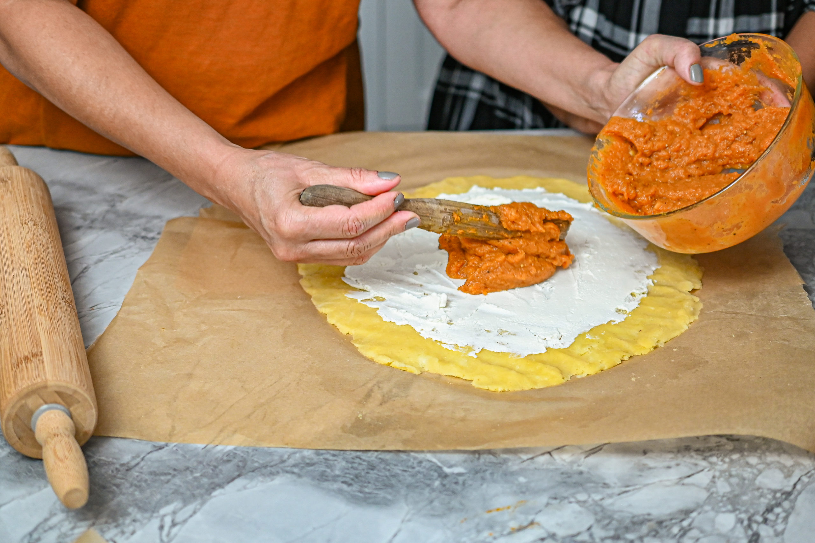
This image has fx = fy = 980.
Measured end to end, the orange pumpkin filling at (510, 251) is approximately 12 cm.
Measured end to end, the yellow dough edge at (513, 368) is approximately 30 cm.
